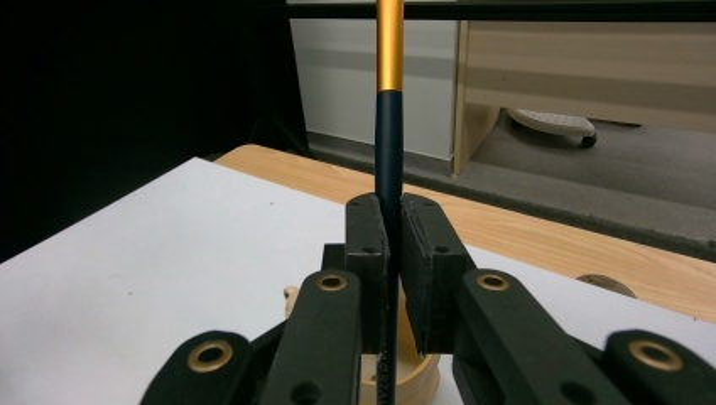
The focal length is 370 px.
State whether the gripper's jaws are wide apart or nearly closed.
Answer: The jaws are nearly closed.
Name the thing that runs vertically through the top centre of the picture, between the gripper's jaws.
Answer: a slim two-tone stick or handle
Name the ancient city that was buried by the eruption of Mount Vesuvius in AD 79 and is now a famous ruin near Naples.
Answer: Pompeii
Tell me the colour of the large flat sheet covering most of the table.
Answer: white
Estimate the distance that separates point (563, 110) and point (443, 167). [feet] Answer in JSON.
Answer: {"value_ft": 1.6}
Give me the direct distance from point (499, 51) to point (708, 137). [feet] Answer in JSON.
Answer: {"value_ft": 3.9}
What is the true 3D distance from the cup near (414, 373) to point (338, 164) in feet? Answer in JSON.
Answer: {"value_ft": 5.2}
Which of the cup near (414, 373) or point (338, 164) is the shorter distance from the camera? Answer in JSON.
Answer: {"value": "cup near (414, 373)"}
